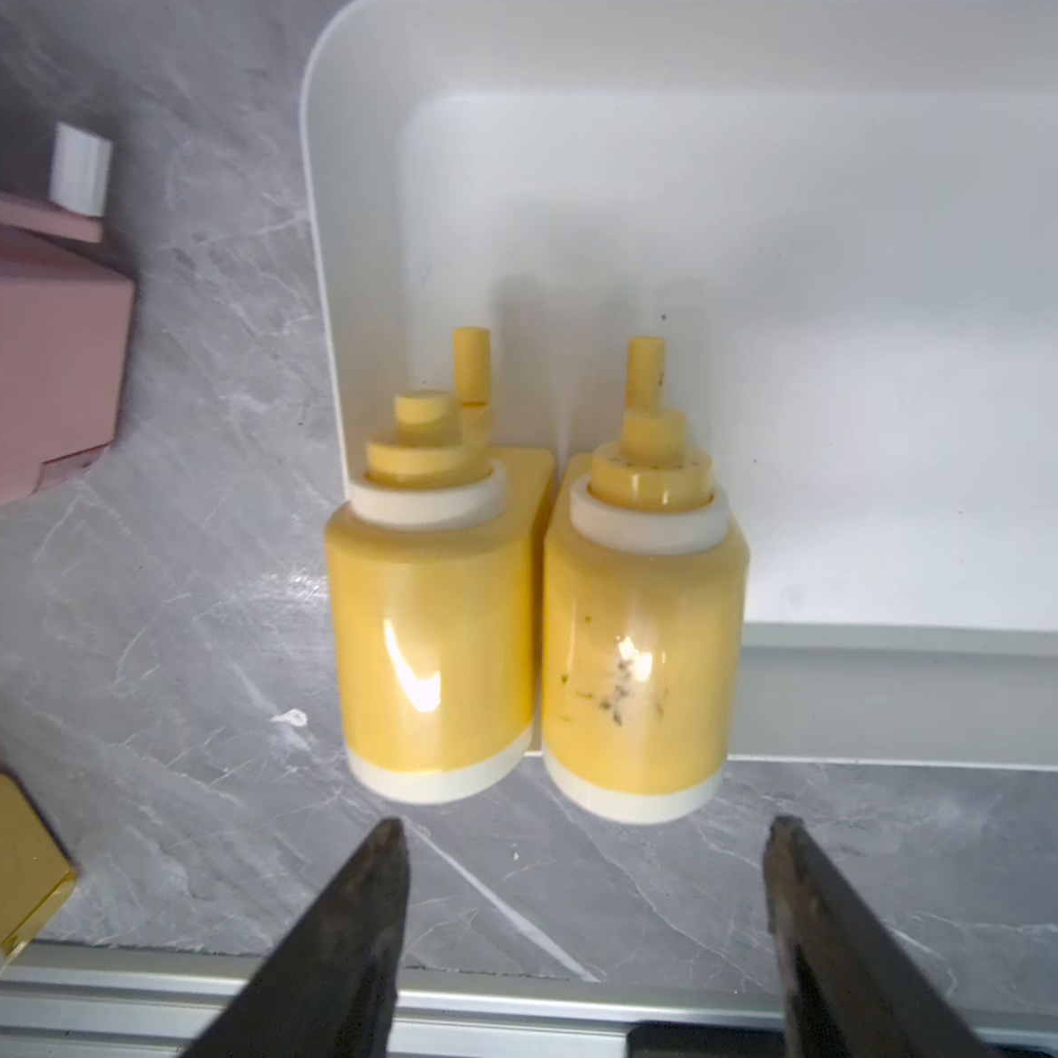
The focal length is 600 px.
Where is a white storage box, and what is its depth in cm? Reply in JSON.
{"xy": [1034, 256], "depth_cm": 17.6}
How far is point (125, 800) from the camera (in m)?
0.252
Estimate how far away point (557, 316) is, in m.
0.186
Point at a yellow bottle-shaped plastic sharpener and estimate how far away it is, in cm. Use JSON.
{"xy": [645, 539], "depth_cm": 12.2}
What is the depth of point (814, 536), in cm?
20.3
